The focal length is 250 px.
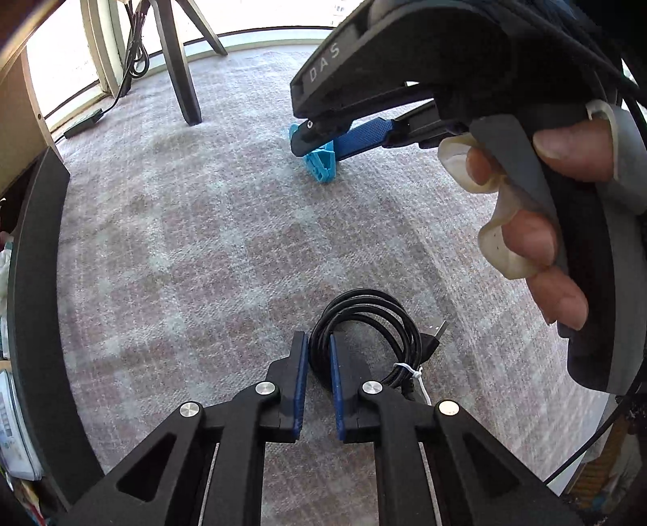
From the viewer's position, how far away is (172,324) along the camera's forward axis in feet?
0.42

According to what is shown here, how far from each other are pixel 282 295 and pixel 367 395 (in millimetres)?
86

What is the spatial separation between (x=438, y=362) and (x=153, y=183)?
25.0cm

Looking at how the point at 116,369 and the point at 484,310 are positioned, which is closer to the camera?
the point at 116,369

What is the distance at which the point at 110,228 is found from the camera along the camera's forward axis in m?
0.14

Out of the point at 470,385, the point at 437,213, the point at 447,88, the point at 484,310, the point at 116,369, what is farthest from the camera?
the point at 437,213

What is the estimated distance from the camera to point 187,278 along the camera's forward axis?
0.455ft

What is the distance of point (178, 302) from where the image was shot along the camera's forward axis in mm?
133

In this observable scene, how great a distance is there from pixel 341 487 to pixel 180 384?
11.5 cm

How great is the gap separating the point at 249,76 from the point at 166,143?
0.475 feet

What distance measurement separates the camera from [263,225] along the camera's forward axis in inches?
6.22

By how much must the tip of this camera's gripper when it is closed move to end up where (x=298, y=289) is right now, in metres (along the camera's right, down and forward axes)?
(-0.012, -0.026, 0.017)

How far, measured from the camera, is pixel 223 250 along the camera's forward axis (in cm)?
14.8

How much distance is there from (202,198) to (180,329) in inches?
3.61

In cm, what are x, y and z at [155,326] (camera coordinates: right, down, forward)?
(-10.0, 3.2, 12.6)

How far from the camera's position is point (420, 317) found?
153 mm

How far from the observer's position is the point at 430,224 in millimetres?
180

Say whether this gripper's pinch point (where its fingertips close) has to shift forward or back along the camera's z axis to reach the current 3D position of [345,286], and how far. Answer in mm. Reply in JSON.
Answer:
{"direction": "forward", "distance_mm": 22}

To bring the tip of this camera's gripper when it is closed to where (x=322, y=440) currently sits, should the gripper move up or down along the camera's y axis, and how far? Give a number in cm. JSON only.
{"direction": "down", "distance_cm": 6.0}

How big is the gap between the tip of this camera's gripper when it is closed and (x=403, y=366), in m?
0.05

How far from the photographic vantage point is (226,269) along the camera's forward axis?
0.474ft

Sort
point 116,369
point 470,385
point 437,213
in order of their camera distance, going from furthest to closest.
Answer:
point 437,213 > point 470,385 > point 116,369

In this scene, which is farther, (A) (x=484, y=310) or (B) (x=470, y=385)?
(A) (x=484, y=310)

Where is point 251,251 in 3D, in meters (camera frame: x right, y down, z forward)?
(-0.042, -0.014, 0.151)

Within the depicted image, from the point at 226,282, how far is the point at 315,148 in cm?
10.4

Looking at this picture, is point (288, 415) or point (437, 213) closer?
point (288, 415)

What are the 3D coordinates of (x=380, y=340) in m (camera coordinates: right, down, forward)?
(0.037, 0.040, 0.145)
